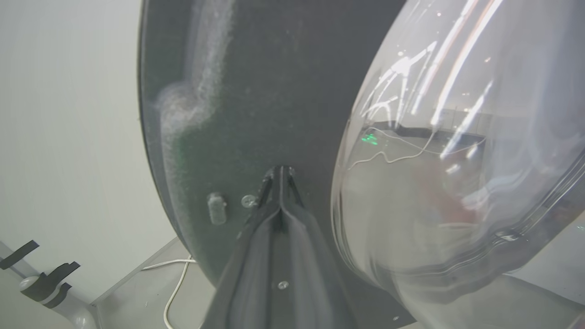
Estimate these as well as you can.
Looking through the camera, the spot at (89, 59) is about 17.8 inches away.
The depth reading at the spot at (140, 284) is 28.6 inches.
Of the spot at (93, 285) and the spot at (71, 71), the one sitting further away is the spot at (93, 285).
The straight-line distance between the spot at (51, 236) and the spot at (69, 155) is 7.5 inches.
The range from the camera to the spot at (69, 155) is 18.5 inches.
